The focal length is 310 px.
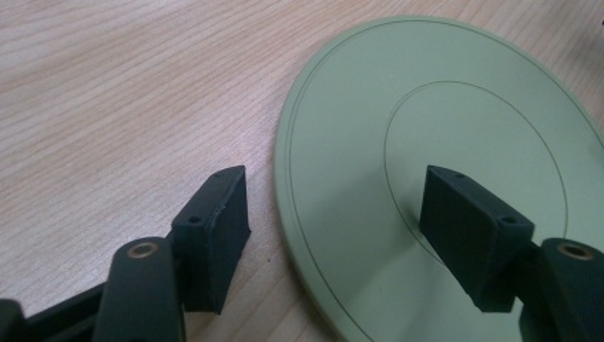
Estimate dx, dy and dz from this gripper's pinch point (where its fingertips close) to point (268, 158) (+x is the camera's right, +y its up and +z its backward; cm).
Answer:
(-2.2, 1.2, -0.3)

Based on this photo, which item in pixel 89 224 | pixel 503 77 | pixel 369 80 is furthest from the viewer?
pixel 503 77

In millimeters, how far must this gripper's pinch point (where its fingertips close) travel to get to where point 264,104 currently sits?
43

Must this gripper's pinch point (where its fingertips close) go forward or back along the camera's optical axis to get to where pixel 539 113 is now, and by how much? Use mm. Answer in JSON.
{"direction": "forward", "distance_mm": 21}

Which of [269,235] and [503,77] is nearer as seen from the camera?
[269,235]

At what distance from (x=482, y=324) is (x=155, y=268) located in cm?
9.0

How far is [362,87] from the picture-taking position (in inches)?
4.46

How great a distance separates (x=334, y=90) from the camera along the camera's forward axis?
10.9 centimetres

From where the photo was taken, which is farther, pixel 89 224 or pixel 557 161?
pixel 557 161

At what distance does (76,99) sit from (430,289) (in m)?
0.131

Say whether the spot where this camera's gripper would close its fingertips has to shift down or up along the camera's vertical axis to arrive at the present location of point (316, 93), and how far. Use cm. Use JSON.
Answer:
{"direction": "up", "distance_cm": 3.4}

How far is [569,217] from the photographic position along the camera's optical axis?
0.375 feet

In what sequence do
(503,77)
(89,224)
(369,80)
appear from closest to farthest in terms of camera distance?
(89,224)
(369,80)
(503,77)

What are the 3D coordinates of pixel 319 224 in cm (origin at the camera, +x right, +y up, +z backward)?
(0.5, -1.5, -9.0)

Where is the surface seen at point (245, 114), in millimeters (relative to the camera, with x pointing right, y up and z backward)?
(-22, 22, -121)

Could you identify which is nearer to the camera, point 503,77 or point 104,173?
point 104,173

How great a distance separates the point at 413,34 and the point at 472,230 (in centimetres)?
9.6

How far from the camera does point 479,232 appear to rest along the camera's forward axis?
68 millimetres

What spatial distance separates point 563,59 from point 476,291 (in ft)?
0.623

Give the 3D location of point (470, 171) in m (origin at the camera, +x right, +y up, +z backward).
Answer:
(0.060, 0.000, -0.110)

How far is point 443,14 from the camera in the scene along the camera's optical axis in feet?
0.556

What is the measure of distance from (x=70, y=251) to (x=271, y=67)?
96 mm

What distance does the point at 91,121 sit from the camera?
0.345 ft

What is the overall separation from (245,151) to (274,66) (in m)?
0.042

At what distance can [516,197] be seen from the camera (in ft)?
0.365

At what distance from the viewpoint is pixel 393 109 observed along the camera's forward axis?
11.2 cm

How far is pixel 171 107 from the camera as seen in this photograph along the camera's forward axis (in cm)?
11.4
